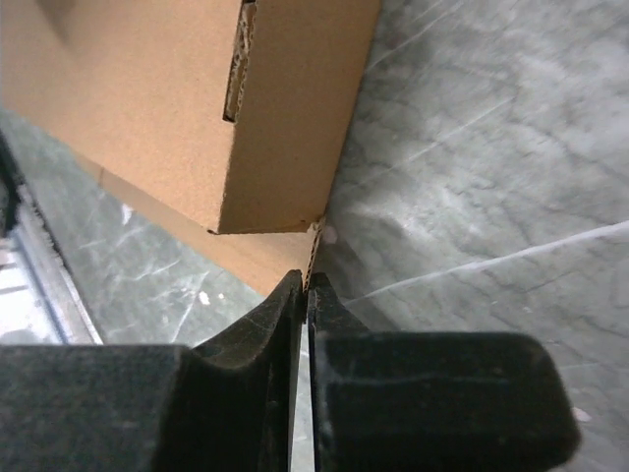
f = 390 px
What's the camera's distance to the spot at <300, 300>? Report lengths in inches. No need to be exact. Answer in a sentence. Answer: Relative to the camera, the spot at <300, 300> sits at a depth of 6 in.
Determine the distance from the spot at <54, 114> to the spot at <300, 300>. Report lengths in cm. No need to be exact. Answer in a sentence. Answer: A string stretched from the spot at <54, 114> to the spot at <300, 300> would measure 13 cm.
